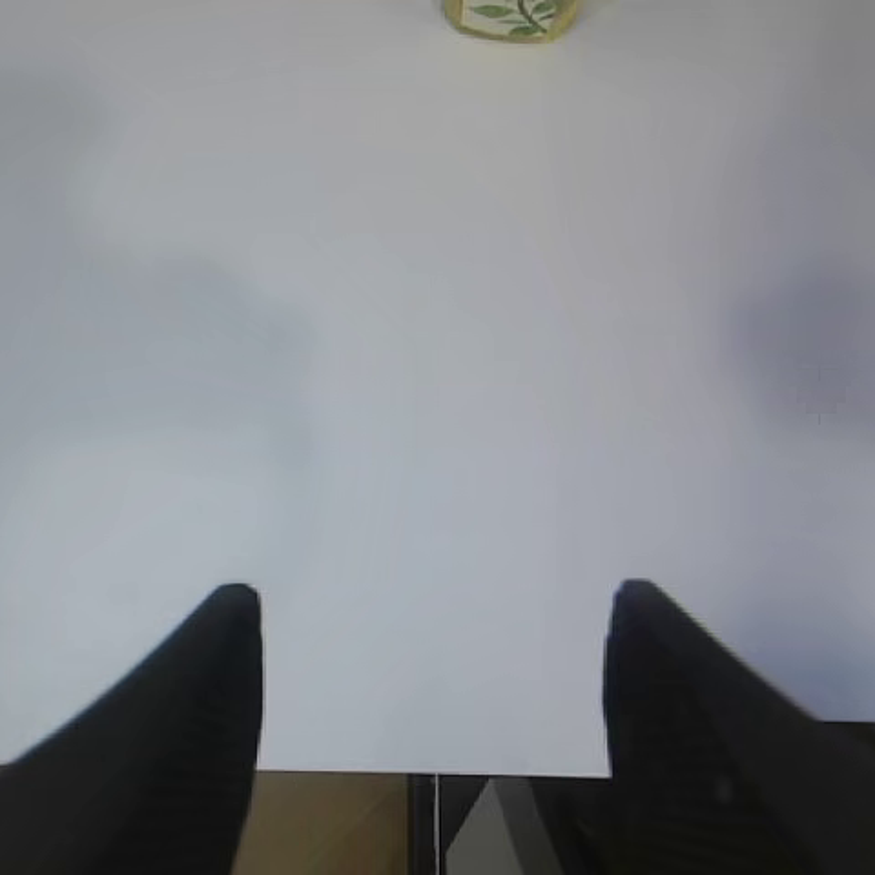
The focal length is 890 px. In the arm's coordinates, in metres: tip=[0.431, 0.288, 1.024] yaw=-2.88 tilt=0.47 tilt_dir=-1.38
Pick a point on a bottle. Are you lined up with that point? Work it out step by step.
Bottle: pixel (514, 28)
Spot straight below the gripper: (401, 545)
Gap right in the image ≈ 0.048 m
Gap up in the image ≈ 0.220 m
Image right, in the arm's axes = (cos(yaw), sin(yaw)) = (cos(-2.88), sin(-2.88)) = (-0.966, -0.259)
Image up, in the arm's axes = (-sin(yaw), cos(yaw)) = (0.259, -0.966)
Move = gap right × image right + gap up × image up = 0.048 × (-0.966, -0.259) + 0.220 × (0.259, -0.966) = (0.011, -0.225) m
Goal = tip + move = (0.431, 0.288) + (0.011, -0.225) = (0.442, 0.063) m
Length of the move = √(0.011² + (-0.225)²) = 0.225 m
Lined up (within 0.02 m)? 0.225 ≥ 0.02, so no
